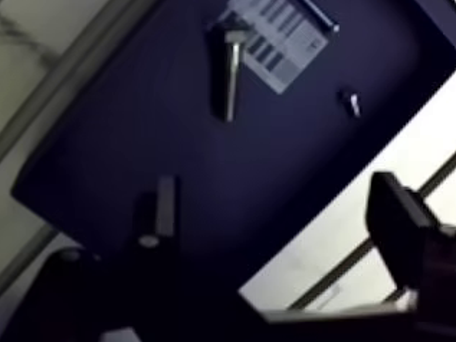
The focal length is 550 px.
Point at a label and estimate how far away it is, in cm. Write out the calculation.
Position in the image: (286, 40)
Edges: (243, 57), (294, 7)
Span in the image = sqrt((294 - 243)^2 + (57 - 7)^2) = 71 px
Actual span ≈ 3.5 cm
Depth = focal length * actual span / span in the image = 550 * 3.5 / 71 = 27.1 cm
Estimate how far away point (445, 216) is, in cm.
31.1
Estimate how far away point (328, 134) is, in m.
0.28
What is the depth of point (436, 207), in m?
0.31
